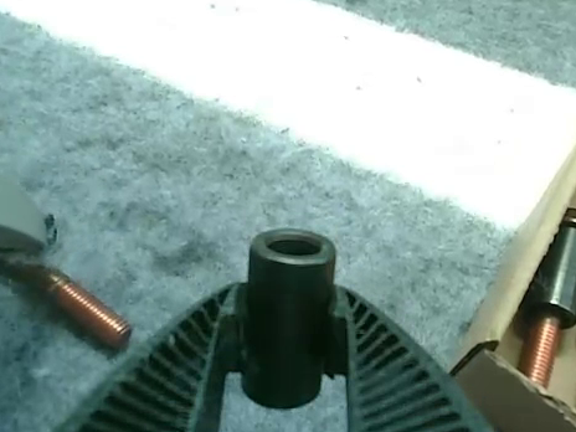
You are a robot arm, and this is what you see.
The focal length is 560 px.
Looking at this photo, what's the depth of the bolt at (86, 312)? Answer: The bolt at (86, 312) is at a depth of 0.192 m.
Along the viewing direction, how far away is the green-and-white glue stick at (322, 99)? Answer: I can't tell, because I don't see any green-and-white glue stick.
Does this frame include the black sleeve? Write 1 for yes and 0 for no. Answer: 1
I'd like the distance from the camera to the box wall at (555, 220). Answer: The camera sees the box wall at (555, 220) at a depth of 0.163 m.
